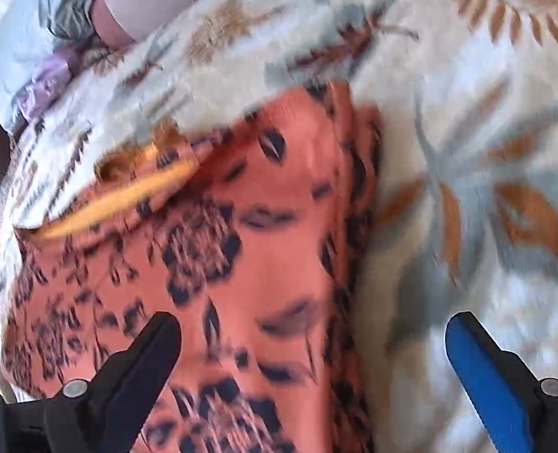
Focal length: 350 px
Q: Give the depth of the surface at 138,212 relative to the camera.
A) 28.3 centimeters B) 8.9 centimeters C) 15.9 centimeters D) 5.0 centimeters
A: A) 28.3 centimeters
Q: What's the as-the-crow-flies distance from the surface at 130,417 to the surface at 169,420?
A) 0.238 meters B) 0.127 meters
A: B) 0.127 meters
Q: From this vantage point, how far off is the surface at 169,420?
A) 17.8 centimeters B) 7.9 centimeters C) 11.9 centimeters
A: A) 17.8 centimeters
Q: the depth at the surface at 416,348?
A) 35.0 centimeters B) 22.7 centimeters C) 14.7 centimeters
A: C) 14.7 centimeters
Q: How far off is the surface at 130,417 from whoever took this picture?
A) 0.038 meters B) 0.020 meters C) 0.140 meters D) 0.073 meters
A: D) 0.073 meters
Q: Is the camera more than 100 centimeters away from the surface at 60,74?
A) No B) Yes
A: A) No
